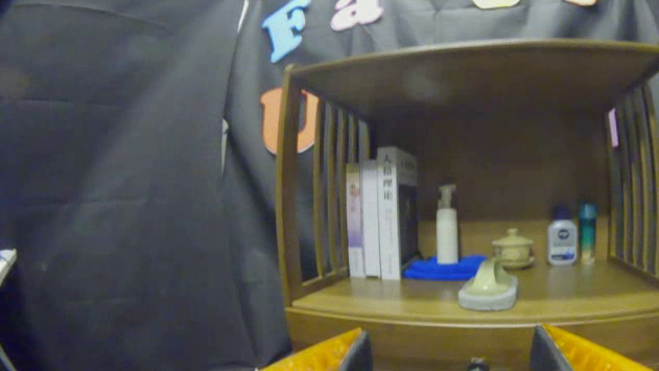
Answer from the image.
Q1. how far away is pixel x=232, y=30 from the camera in this shot
A1. 1.33 metres

Q2. Say which is nearer to the lens: pixel x=408, y=168 or pixel x=244, y=146.
A2. pixel x=408, y=168

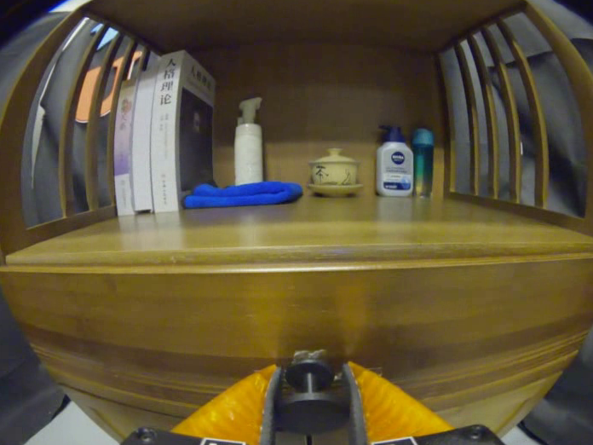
Q3. how far away is pixel x=405, y=403 from the camera in this shot
A3. 0.08 metres

Q4. Say which is nearer to the lens: pixel x=521, y=117 or pixel x=261, y=139.
A4. pixel x=521, y=117

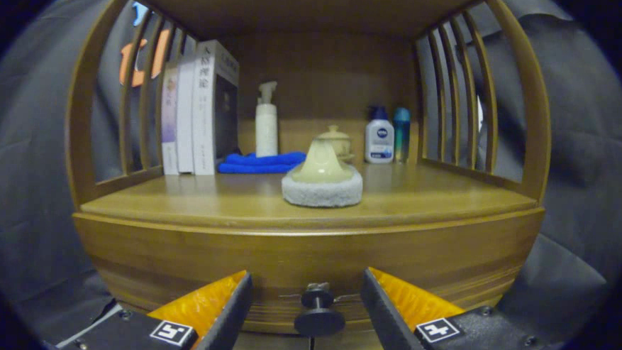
Q5. how far away is pixel x=113, y=208 from the camera in this shot
A5. 0.16 metres

Q6. Say which is nearer to the lens: pixel x=442, y=56 or pixel x=174, y=62.
A6. pixel x=174, y=62

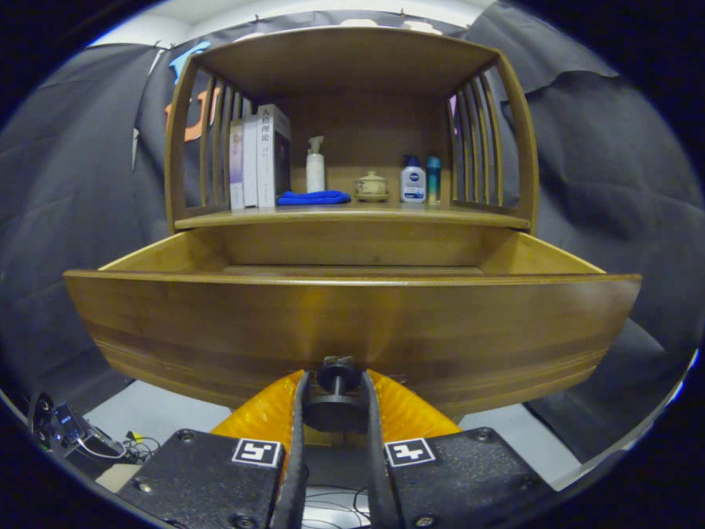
Q7. how far away is pixel x=470, y=231 from the camera in this shot
A7. 0.41 metres

Q8. Say which is nearer to the lens: pixel x=427, y=100 or pixel x=494, y=239.
A8. pixel x=494, y=239

